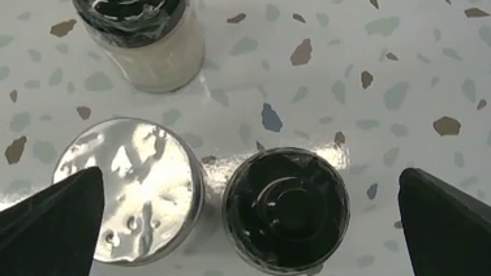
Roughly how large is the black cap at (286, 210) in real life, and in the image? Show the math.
Physical size ≈ 5.7 cm
Edge pixels: (286, 149), (286, 274)
Size in the image = 274 - 149 = 125 px
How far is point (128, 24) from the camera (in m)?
0.25
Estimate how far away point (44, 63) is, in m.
0.36
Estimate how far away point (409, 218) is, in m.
0.14
